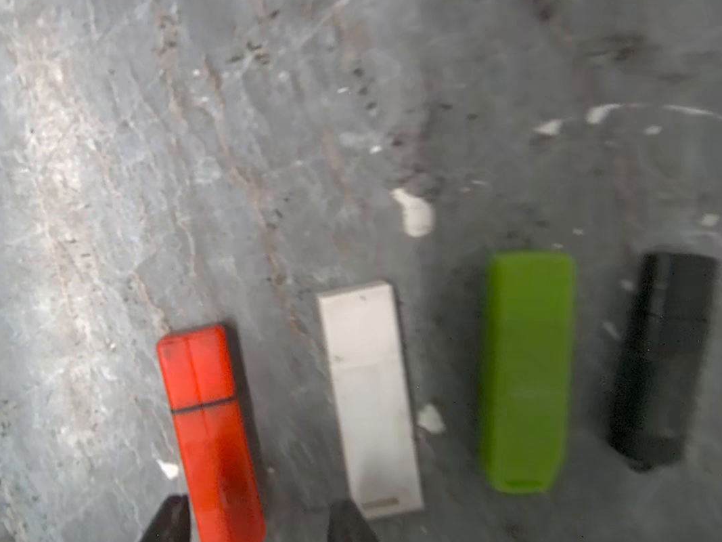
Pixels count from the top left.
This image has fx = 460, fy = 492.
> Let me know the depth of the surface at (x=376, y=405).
I'd estimate 0.126 m.
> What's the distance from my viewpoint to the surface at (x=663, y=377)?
Its depth is about 0.134 m.
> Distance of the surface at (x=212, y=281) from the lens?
I'd say 0.112 m.
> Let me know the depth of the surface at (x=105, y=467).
Around 0.113 m.
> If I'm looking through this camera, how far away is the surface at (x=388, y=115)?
Somewhere near 0.116 m.
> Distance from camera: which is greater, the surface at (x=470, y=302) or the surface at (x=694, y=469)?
My answer is the surface at (x=694, y=469).
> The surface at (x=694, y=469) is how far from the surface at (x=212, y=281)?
Looks like 0.143 m.
